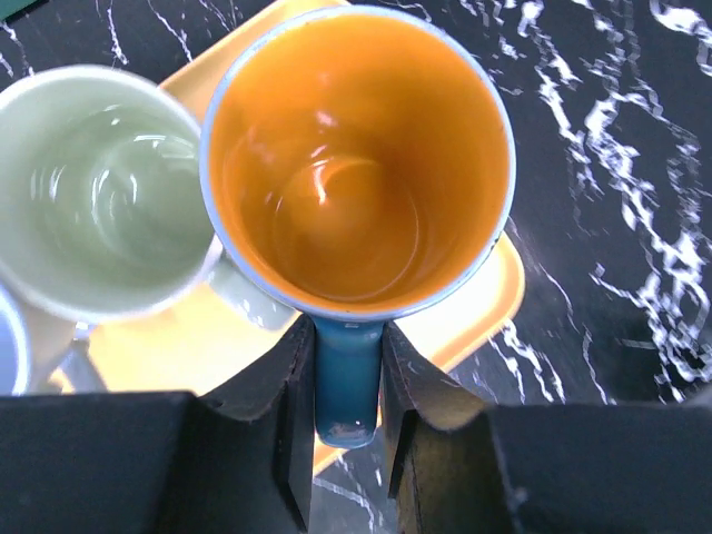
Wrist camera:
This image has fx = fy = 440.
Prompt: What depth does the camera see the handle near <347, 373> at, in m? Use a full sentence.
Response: Relative to the camera, the handle near <347, 373> sits at a depth of 0.133 metres.

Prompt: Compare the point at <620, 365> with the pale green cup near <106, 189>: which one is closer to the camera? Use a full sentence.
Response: Looking at the point at <620, 365> and the pale green cup near <106, 189>, what sits nearer the lens is the pale green cup near <106, 189>.

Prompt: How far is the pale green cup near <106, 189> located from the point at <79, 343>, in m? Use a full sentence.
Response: Between the pale green cup near <106, 189> and the point at <79, 343>, the distance is 0.078 metres.

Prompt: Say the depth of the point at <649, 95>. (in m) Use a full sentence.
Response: Looking through the camera, the point at <649, 95> is about 0.278 metres away.

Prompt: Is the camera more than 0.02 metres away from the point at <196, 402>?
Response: yep

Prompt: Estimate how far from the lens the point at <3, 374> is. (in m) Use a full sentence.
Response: The range from the camera to the point at <3, 374> is 0.152 metres.

